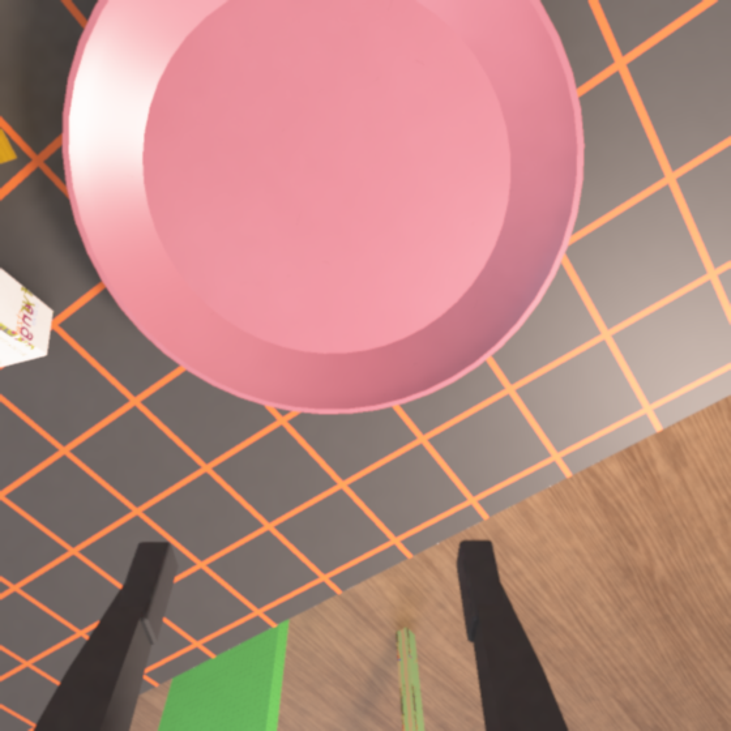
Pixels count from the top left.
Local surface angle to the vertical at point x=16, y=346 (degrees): 58°
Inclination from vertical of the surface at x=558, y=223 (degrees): 52°
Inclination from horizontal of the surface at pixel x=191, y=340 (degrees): 35°
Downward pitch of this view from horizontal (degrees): 61°
